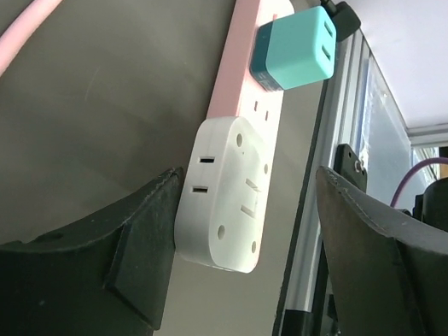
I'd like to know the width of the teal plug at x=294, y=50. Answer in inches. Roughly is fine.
2
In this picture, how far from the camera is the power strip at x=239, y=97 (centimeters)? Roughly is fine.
20
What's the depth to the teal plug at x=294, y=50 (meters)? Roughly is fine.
0.19
